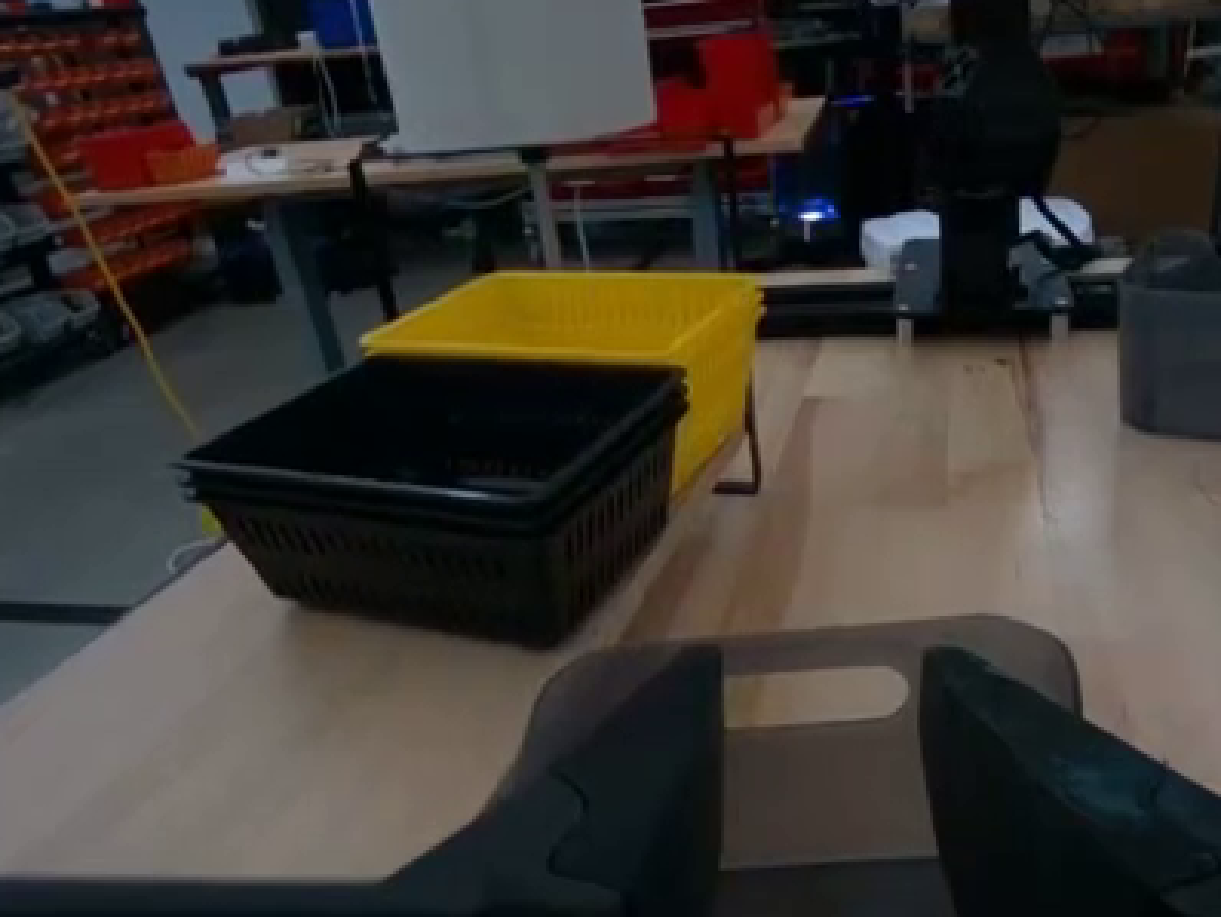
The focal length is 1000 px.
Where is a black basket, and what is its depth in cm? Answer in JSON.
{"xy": [452, 492], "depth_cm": 30.9}
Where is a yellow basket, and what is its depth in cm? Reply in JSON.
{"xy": [590, 323], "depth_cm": 50.8}
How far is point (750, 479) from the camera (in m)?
0.55
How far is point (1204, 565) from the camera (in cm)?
43.6
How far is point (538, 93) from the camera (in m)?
0.57
